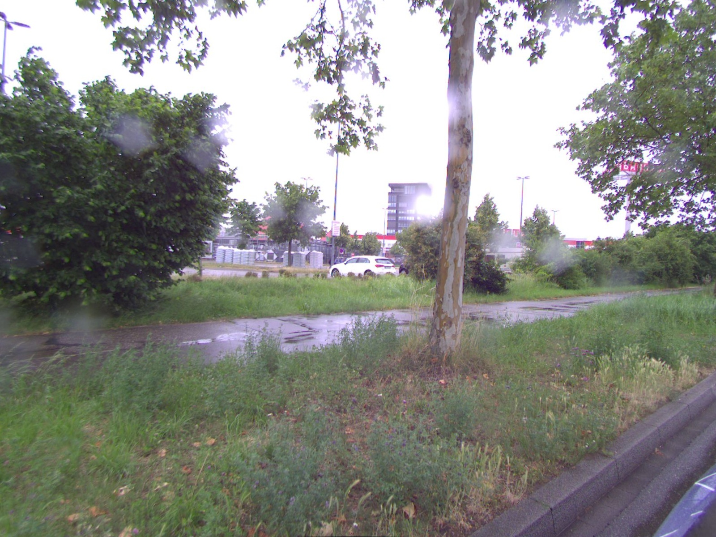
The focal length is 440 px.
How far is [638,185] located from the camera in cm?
1720

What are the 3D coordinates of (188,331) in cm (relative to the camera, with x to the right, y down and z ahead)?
(-308, 110, 804)

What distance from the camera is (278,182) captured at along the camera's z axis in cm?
3699

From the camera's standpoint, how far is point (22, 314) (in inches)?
312

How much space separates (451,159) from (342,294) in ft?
31.7

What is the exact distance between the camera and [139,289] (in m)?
8.46

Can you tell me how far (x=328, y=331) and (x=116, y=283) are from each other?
160 inches

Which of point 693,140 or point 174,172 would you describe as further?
point 693,140

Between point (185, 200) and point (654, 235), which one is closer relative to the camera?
point (185, 200)

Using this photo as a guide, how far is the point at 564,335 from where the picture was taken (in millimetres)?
8576

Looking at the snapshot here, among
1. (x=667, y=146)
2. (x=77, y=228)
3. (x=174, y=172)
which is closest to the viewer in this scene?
(x=77, y=228)

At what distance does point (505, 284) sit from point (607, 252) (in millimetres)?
10925

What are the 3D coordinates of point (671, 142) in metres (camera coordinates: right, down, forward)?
(8.44, -3.28, 12.07)

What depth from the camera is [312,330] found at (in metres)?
8.78

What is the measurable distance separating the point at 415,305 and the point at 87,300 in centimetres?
596

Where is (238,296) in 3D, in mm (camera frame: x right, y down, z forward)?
(-3666, 842, 13569)

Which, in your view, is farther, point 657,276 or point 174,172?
point 657,276

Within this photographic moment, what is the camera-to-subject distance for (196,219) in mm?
10418

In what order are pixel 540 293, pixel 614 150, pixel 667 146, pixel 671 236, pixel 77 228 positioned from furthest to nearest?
pixel 671 236 → pixel 540 293 → pixel 614 150 → pixel 667 146 → pixel 77 228

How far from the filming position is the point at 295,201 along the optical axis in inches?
1410

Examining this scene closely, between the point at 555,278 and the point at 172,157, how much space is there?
20639mm

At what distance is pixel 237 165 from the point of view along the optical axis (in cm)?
1877

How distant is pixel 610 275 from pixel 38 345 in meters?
29.6
